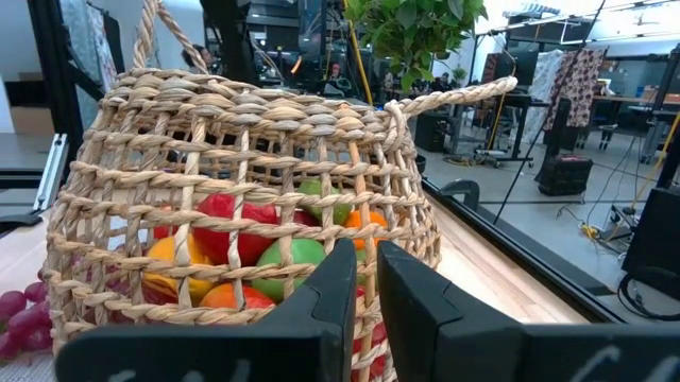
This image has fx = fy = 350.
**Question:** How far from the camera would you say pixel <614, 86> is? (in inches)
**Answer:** 211.3

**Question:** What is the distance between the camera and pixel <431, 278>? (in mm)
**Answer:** 77

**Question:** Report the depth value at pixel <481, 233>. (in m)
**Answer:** 0.578

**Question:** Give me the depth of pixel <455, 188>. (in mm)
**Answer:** 724

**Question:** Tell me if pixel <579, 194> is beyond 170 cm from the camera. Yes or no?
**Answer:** yes

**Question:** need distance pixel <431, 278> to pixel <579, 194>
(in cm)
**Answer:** 456.9

